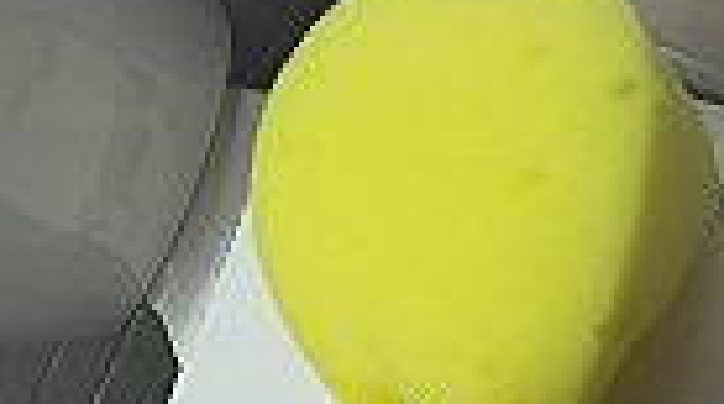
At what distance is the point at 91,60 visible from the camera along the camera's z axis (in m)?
0.339

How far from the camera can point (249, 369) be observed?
0.273 metres

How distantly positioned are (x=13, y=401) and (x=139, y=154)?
0.523 m

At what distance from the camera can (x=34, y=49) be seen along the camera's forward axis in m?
0.318

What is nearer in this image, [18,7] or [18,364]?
[18,7]

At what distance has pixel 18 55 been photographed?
313 millimetres

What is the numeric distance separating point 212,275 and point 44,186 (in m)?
0.138

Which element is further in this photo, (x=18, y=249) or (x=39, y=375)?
(x=39, y=375)

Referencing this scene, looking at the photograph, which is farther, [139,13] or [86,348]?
[86,348]

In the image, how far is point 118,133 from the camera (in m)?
0.355

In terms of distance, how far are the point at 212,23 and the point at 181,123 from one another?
0.090m

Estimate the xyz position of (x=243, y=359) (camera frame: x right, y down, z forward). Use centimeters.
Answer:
(-7.1, 9.6, 27.8)

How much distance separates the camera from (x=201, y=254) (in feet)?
1.306

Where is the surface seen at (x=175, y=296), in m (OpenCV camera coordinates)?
(-0.167, 0.085, 0.414)

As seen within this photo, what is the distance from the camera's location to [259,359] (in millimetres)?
269

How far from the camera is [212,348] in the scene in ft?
0.970

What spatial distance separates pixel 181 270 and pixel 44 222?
10.9 cm
